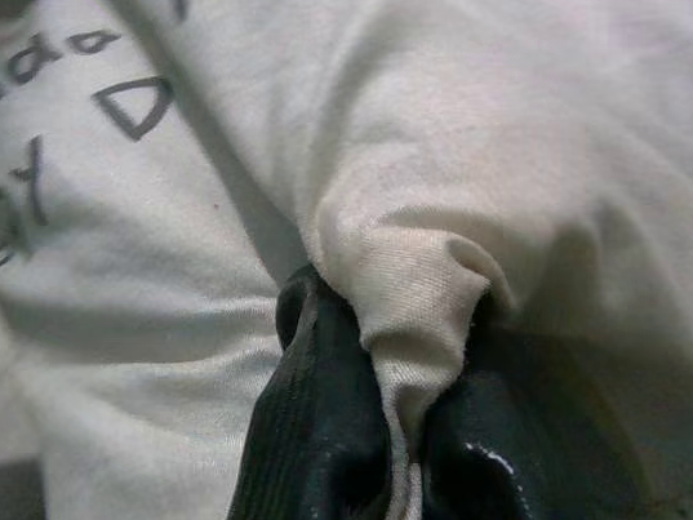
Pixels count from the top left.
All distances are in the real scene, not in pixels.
- Tell me how far it is between point <409, 158> and point <307, 189>. Roughly is fine. Tell me briefly.
- 2 centimetres
- Depth-wise, point <414, 484> or point <192, 328>: which comes first? Tell me briefly.
- Pretty sure it's point <414, 484>.
- Which is the more faraway one, point <409, 158> or point <140, 303>? Tell me briefly.
- My answer is point <140, 303>.
- Report the depth value at point <146, 496>. Roughly is fine. Tell me briefly.
- It's roughly 10 centimetres from the lens.
- What is the direct line distance between point <146, 496> and point <435, 31>? Roughly is fine. Tell me briefly.
- Looks like 10 centimetres.
